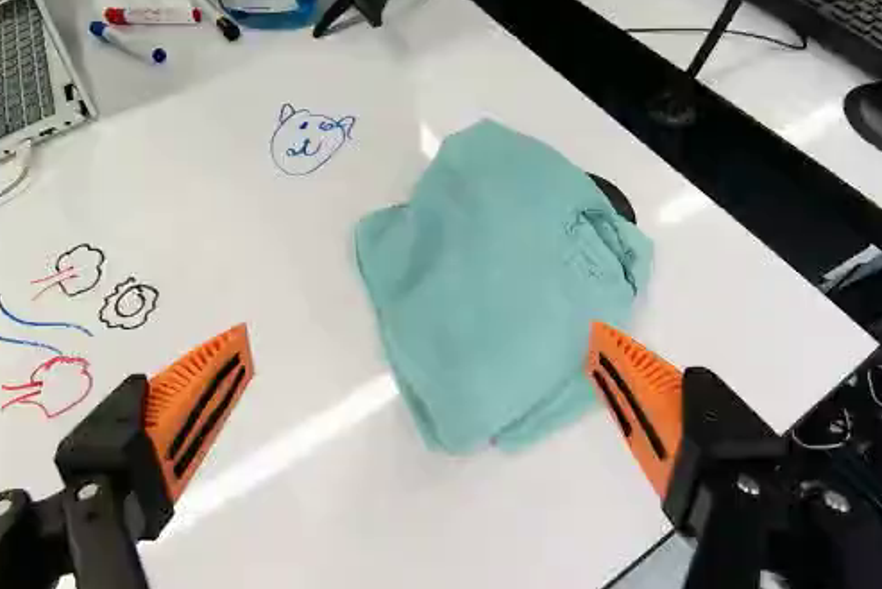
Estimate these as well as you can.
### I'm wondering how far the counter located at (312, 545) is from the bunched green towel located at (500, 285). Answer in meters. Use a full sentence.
The bunched green towel located at (500, 285) and the counter located at (312, 545) sit about 0.193 meters from each other.

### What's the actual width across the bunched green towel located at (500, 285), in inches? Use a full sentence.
The bunched green towel located at (500, 285) measures 7.9 inches across.

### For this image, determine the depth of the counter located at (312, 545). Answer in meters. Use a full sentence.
The camera is separated from the counter located at (312, 545) by 0.250 meters.

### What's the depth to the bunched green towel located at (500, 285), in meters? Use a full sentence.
Measured from the camera, the bunched green towel located at (500, 285) is 0.283 meters away.

